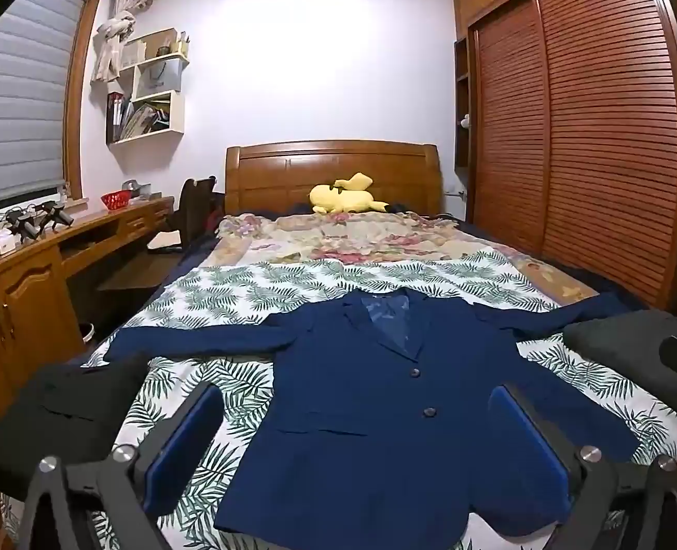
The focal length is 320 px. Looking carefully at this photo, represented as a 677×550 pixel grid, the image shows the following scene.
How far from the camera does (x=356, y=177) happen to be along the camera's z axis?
1.929 m

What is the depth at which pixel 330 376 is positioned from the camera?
511 mm

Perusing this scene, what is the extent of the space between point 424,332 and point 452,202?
186.7 centimetres

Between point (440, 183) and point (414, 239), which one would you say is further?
point (440, 183)

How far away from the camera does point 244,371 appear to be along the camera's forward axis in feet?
1.773

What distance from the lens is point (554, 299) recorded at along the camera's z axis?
2.503ft

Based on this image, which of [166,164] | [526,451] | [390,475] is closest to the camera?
[526,451]

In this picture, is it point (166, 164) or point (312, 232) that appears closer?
point (312, 232)

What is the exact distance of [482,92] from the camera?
5.127 ft

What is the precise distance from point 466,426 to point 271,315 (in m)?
0.472

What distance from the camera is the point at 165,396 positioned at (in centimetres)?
44.8

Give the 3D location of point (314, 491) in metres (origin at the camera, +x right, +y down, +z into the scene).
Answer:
(-0.030, 0.235, 0.290)

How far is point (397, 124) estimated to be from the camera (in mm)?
2061

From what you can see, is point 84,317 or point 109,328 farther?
point 109,328

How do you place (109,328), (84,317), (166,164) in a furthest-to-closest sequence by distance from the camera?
(166,164) > (109,328) > (84,317)

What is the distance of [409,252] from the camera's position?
1.303 m

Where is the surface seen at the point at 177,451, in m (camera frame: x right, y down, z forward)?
(-0.048, 0.050, 0.073)

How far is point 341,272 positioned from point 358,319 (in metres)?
0.345

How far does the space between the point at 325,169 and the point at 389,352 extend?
1671 mm

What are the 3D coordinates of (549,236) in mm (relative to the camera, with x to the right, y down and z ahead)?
(900, -180, 1148)

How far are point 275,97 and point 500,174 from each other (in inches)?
60.15

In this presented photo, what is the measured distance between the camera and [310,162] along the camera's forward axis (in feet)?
6.609

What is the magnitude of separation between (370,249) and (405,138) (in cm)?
117.4
